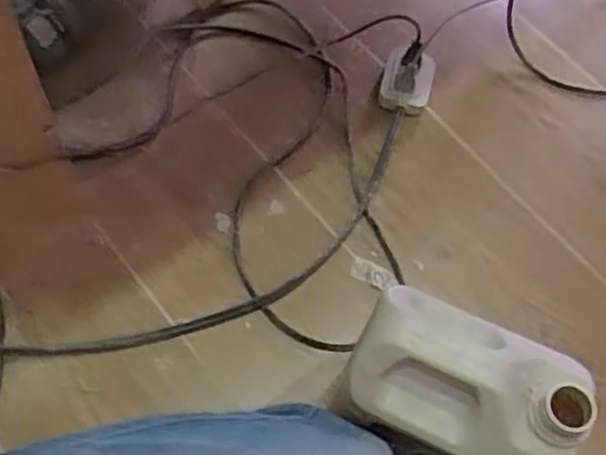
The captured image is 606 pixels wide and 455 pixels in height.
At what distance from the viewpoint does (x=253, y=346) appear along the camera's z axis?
0.750 m

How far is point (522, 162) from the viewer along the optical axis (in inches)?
35.65

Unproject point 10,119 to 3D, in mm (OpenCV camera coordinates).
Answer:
(-207, -76, 509)

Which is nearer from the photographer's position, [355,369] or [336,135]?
[355,369]

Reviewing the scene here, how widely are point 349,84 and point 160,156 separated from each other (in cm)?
26.0

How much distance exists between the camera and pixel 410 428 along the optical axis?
52.9cm

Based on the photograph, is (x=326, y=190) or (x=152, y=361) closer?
(x=152, y=361)

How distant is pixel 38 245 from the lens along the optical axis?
0.629 m

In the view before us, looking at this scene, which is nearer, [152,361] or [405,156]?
[152,361]

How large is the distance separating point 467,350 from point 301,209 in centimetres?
35.4

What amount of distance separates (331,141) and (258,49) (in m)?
0.174

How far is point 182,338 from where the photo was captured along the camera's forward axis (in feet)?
2.431

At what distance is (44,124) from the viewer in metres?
0.537

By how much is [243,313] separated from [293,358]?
0.231 feet

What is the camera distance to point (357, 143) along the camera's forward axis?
2.857 ft

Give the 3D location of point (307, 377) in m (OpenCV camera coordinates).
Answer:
(0.004, 0.155, 0.743)

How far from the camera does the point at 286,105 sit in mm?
917

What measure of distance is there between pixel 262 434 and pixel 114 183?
416mm

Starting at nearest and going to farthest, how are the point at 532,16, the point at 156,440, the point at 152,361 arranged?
the point at 156,440 < the point at 152,361 < the point at 532,16

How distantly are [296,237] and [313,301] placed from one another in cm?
8.1

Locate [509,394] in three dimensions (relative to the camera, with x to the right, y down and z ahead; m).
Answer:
(0.147, 0.119, 0.515)

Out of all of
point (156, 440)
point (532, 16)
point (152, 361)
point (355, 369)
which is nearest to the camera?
point (156, 440)

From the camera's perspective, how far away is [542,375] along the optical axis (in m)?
0.529
